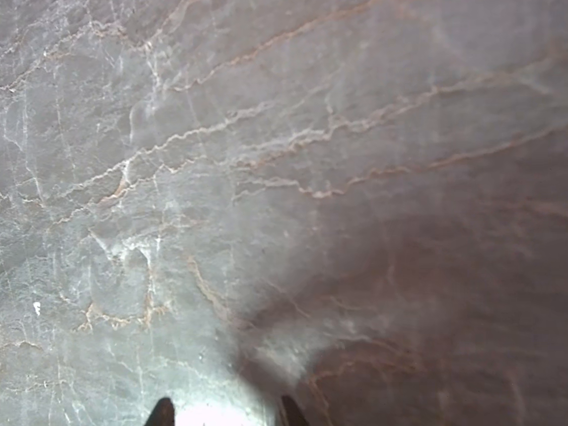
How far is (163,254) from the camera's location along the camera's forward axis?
119mm

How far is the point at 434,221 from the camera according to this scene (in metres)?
0.10

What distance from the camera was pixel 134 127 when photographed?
0.13 m

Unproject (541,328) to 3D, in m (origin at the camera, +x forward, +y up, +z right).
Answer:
(0.090, -0.025, 0.057)

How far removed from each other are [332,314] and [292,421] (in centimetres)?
3.0

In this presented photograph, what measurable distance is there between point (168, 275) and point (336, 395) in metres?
0.07

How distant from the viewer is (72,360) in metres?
0.13

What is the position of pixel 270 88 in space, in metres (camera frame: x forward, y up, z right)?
(0.112, 0.037, -0.006)

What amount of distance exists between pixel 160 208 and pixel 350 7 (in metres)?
0.09

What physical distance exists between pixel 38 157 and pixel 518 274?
0.593ft

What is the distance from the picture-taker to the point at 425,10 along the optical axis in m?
0.10

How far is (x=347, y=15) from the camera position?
0.350 feet

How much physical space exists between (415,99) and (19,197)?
16.9cm

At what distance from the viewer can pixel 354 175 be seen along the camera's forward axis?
0.339 feet

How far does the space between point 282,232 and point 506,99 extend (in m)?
0.06

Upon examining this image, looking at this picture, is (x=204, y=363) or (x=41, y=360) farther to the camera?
(x=41, y=360)

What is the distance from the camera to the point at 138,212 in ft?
0.41

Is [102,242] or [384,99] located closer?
[384,99]

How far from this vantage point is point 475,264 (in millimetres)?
94

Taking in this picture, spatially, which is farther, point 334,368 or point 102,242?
point 102,242

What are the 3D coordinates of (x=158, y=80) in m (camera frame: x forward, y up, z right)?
(0.125, 0.047, -0.048)
